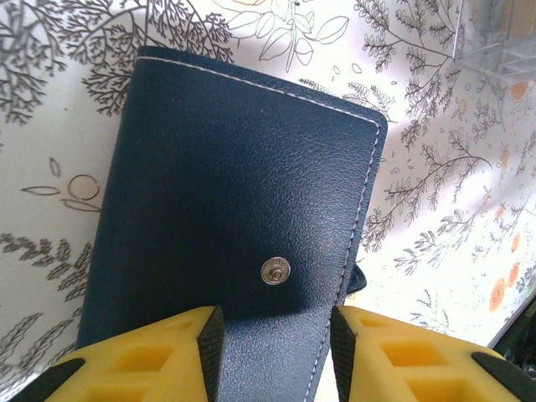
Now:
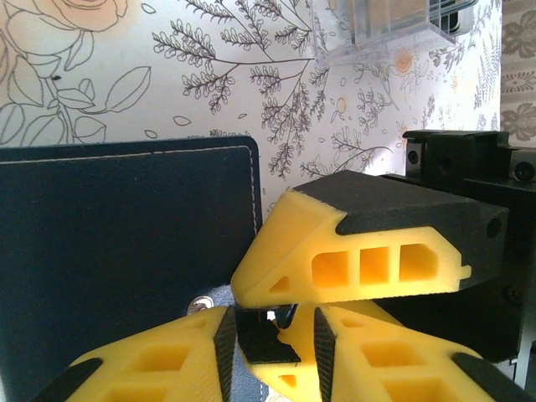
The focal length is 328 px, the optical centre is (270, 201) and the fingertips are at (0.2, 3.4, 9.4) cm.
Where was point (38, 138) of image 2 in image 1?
[276, 43]
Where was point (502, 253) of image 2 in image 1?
out of view
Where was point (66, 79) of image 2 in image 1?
[302, 7]
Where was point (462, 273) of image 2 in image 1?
out of view
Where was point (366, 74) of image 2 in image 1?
[486, 88]
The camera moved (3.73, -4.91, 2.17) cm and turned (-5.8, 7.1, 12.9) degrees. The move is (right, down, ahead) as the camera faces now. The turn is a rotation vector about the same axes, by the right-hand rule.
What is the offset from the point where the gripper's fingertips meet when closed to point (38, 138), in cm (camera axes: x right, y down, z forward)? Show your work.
Match in image 1: (276, 43)
Lens distortion: small
Corrected for the turn = (276, 43) rotated by (5.8, -7.1, -12.9) degrees = (193, 5)
Disparity in x = 193 - 38 = 155 px
Pixels from centre = 193 - 270 = -77 px
Depth = (focal length * move right - pixels from centre * move ahead) / disparity = (328 * 3.73 - (-77) * 2.17) / 155 = (1223.44 - (-167.09)) / 155 = 1390.53 / 155 = 9.0 cm
Right of the camera = (x - centre x) * depth / focal length = (38 - 270) * 9.0 / 328 = -6.4 cm
Down from the camera = (y - centre y) * depth / focal length = (138 - 201) * 9.0 / 328 = -1.7 cm
Offset = (right, down, depth) - fingertips = (-6.4, -1.7, 9.0) - (0.2, 3.4, 9.4) = (-6.6, -5.1, -0.4) cm
Is that point where the fingertips would close? no
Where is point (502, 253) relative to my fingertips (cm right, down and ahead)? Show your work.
Match in image 1: out of view, so can't triangulate
Depth by eye ≈ 9.4 cm
Right of the camera = (x - centre x) * depth / focal length = (502 - 270) * 9.4 / 328 = 6.6 cm
Down from the camera = (y - centre y) * depth / focal length = (253 - 201) * 9.4 / 328 = 1.5 cm
Offset = (right, down, depth) - fingertips = (6.6, 1.5, 9.4) - (0.2, 3.4, 9.4) = (6.4, -1.9, 0.0) cm
Is that point where the fingertips would close? no
